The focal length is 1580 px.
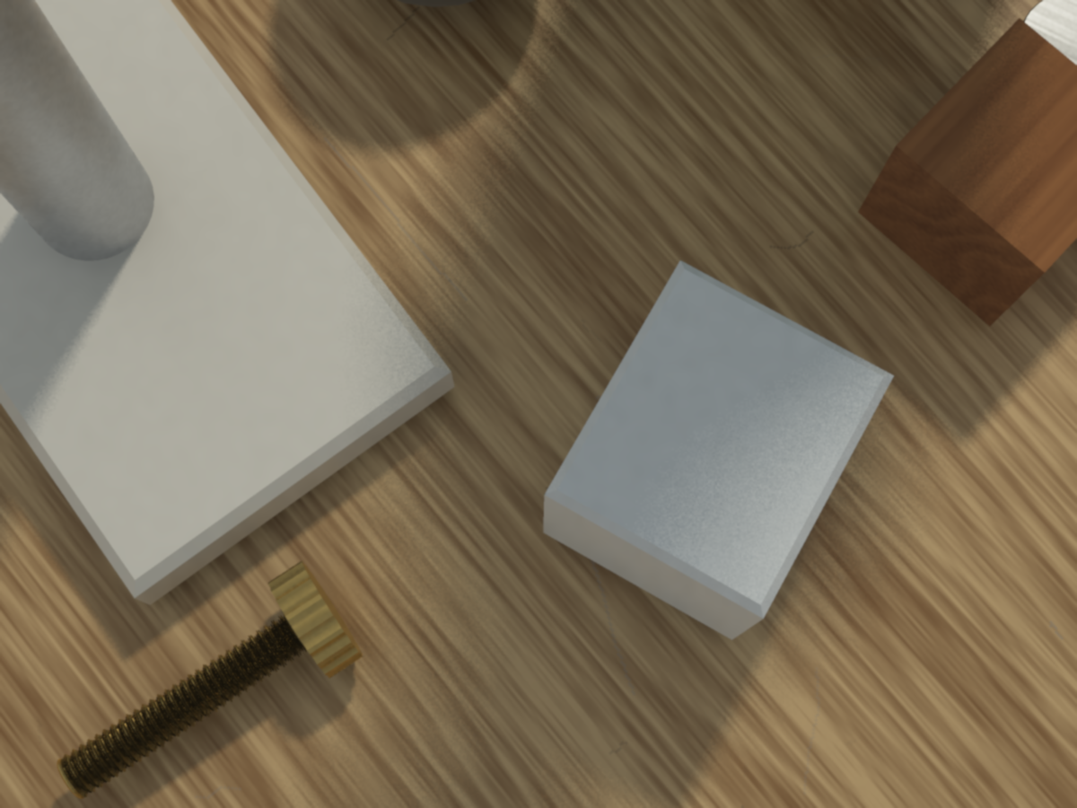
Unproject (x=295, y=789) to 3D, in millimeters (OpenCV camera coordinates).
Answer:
(-41, 66, 269)

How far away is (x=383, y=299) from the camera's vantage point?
27.3 cm

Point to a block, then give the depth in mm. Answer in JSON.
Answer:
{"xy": [713, 452], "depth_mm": 240}

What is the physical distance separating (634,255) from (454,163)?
38 mm

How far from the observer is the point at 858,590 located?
0.907 feet

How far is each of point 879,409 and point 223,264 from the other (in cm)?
11.9

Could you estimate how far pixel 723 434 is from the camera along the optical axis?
240mm

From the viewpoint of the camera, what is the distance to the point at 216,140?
0.916ft

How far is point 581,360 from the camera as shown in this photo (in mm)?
286

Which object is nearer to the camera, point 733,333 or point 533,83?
point 733,333

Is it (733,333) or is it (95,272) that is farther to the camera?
(95,272)

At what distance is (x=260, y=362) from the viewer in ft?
0.886

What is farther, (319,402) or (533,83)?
(533,83)

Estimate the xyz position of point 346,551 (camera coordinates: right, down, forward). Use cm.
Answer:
(-3.4, 2.6, 27.8)

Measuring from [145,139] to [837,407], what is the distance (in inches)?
5.13

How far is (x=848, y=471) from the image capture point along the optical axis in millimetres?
281

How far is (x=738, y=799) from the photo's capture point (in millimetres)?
268
